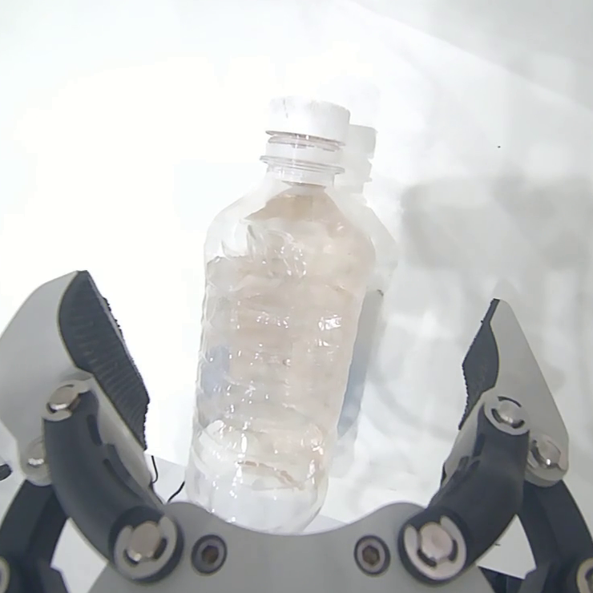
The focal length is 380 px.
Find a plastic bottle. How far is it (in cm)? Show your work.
Pixel: (288, 268)
Edge pixels: (204, 297), (356, 329)
Size in pixels = sqrt((356 - 204)**2 + (329 - 297)**2) = 155 px
Actual size ~ 6.1 cm
Depth = focal length * actual size / size in pixels = 380 * 6.1 / 155 = 15.0 cm
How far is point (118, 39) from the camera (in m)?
0.187
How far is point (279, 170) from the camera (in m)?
0.136
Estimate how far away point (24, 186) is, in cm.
23.2
